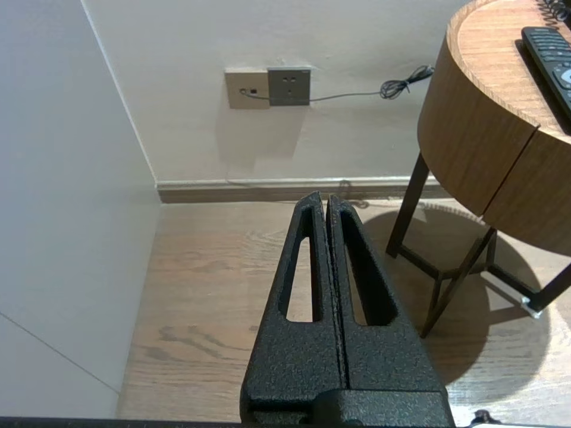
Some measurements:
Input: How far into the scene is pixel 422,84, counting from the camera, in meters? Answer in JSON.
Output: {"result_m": 0.850}
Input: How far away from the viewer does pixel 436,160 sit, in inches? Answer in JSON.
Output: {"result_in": 21.4}
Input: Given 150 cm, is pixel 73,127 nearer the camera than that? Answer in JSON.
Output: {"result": true}
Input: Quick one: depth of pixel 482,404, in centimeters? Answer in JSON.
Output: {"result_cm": 79.0}
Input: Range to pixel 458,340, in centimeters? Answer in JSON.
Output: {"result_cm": 87.6}
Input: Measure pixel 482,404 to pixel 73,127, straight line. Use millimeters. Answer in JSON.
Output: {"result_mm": 961}
